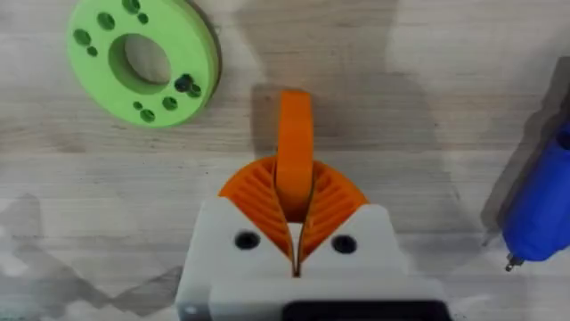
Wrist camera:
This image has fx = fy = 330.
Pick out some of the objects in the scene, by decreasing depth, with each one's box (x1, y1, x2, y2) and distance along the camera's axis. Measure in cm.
1. black screw: [505, 253, 525, 272], 27.5 cm
2. blue electric screwdriver: [503, 122, 570, 271], 23.9 cm
3. black screw: [175, 74, 193, 93], 19.5 cm
4. green plastic ring: [67, 0, 220, 128], 18.7 cm

